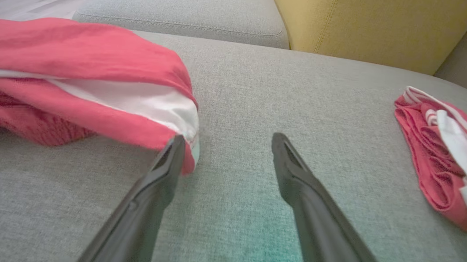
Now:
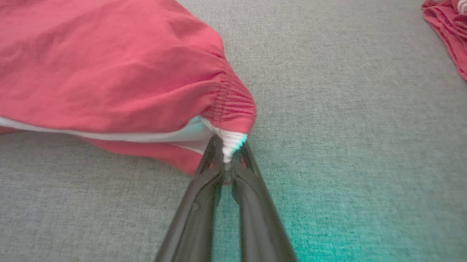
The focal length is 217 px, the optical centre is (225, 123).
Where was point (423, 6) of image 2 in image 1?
[396, 102]
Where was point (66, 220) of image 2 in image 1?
out of view
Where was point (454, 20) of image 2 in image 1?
[421, 129]
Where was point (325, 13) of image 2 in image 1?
[307, 94]
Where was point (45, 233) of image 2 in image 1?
out of view
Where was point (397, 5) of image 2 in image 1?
[373, 96]
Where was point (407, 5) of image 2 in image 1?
[381, 97]
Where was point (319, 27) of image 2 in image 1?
[300, 110]
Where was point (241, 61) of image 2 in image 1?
[220, 138]
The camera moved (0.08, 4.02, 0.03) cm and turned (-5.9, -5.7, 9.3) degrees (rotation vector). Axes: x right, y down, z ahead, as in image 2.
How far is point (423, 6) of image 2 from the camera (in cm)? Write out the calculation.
Same point in image 1: (396, 102)
Lens distortion: too large to triangulate
Depth by eye ≈ 20.5 cm
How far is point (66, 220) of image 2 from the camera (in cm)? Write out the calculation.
Same point in image 1: out of view, so can't triangulate
Depth by eye ≈ 10.2 cm
